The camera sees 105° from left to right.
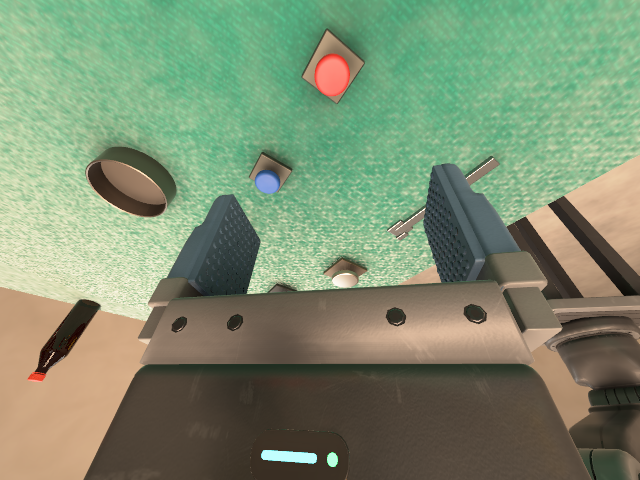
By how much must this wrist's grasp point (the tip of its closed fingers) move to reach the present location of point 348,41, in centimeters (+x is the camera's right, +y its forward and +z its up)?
(2.3, 12.4, 18.9)

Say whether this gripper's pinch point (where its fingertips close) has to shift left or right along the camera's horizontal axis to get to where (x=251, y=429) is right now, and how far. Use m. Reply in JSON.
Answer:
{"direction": "left", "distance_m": 0.020}

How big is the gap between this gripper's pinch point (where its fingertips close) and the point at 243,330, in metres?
0.08

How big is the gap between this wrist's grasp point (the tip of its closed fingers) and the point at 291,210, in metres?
0.31

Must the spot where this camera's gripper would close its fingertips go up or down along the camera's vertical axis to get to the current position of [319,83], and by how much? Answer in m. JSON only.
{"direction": "up", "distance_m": 0.144}

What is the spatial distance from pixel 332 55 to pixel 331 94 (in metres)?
0.03

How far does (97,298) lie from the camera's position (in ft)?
2.48

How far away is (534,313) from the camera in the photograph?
0.200 ft

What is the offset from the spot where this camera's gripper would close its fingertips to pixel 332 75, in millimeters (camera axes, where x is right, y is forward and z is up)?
(6, 115, 148)

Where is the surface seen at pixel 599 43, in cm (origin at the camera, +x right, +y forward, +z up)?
(27.9, 24.5, 19.6)

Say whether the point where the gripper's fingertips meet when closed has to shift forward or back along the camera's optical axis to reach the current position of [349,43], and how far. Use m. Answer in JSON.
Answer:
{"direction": "forward", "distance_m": 0.125}

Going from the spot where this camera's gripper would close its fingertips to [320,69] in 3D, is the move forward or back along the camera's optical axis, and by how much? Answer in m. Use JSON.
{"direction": "forward", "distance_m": 0.111}

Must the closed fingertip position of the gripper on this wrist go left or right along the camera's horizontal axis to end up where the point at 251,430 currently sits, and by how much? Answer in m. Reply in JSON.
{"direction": "left", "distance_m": 0.020}

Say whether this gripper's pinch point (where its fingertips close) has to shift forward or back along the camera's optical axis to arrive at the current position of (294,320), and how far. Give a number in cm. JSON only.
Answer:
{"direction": "back", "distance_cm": 6.5}

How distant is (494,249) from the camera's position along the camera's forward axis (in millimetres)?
74

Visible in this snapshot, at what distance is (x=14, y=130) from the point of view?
1.141 feet

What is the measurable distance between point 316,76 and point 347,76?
0.03m

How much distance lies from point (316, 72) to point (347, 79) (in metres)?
0.03

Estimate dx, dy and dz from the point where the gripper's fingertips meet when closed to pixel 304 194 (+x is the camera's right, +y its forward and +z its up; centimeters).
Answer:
(-3.2, 27.8, 6.0)

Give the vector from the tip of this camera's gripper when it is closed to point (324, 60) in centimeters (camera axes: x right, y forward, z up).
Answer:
(-0.2, 10.6, 15.7)
